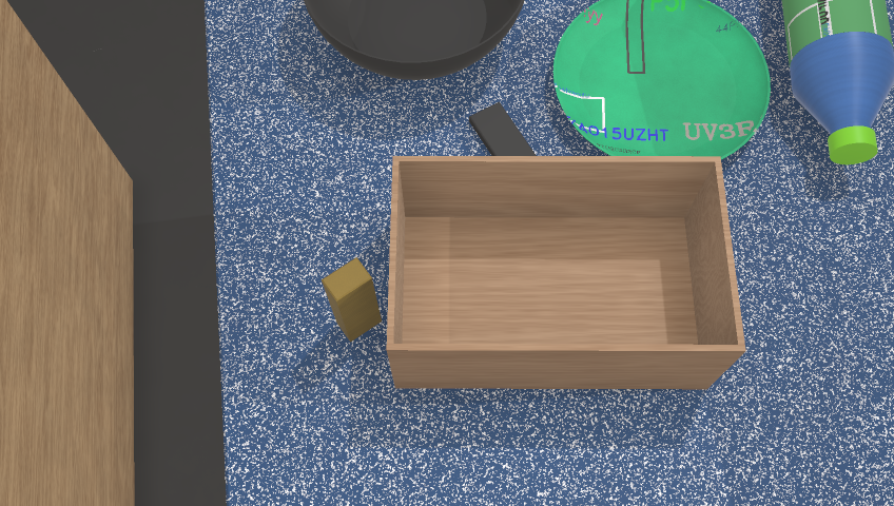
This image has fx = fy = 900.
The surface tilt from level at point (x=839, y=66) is 39 degrees.
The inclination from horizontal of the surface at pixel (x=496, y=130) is 0 degrees.
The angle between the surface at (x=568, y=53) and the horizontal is 33 degrees.
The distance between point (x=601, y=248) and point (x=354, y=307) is 18.0 centimeters.
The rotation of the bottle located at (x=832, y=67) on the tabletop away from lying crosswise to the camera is 87 degrees.
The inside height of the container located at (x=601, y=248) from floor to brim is 8.0 centimeters.
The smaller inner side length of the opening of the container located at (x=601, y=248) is 11.7 centimeters.
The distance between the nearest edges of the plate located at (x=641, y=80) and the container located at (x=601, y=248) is 2.6 centimeters.
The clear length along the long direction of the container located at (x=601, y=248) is 19.4 centimeters.
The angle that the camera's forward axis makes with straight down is 23 degrees.
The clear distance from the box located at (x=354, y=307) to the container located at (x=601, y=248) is 1.0 centimeters.
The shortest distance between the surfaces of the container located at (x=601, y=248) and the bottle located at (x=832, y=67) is 9.7 centimeters.
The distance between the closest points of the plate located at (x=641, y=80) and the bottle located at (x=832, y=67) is 1.4 centimeters.
